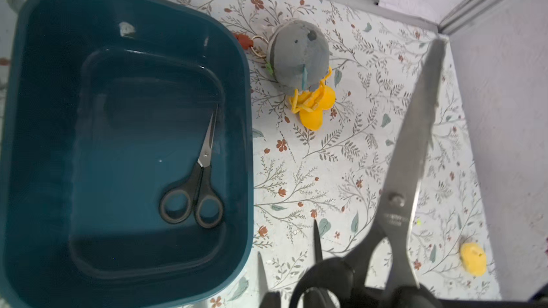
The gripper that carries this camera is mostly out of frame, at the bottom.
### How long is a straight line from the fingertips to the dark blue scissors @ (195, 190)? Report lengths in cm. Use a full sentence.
Distance from the claw tips to the dark blue scissors @ (195, 190) is estimated at 18.9 centimetres.

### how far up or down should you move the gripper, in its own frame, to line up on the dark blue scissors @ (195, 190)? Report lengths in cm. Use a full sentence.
The up/down offset of the dark blue scissors @ (195, 190) from the tool axis, in the gripper's frame, is 3.3 centimetres down.

